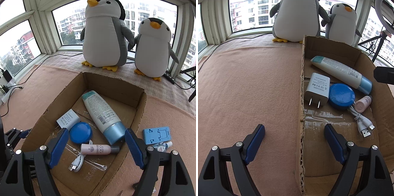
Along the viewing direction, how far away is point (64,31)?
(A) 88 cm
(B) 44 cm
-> B
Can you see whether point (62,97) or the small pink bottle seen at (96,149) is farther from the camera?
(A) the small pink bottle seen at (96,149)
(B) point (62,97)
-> B
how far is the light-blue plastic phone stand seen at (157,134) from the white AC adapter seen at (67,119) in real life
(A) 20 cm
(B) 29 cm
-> A
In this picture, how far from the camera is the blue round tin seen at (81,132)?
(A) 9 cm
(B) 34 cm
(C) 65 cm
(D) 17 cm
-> D
